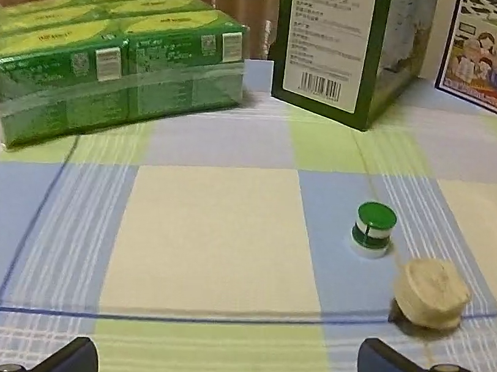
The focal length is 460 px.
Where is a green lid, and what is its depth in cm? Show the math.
Location: (374, 215)
Endpoints: (358, 208), (395, 223)
Apparent size = sqrt((395 - 358)**2 + (223 - 208)**2) = 40 px
True size ~ 3.0 cm
Distance from the camera = focal length * true size / apparent size = 460 * 3.0 / 40 = 34.5 cm
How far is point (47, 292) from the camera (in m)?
0.29
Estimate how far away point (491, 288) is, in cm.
32.3
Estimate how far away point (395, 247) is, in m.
0.35
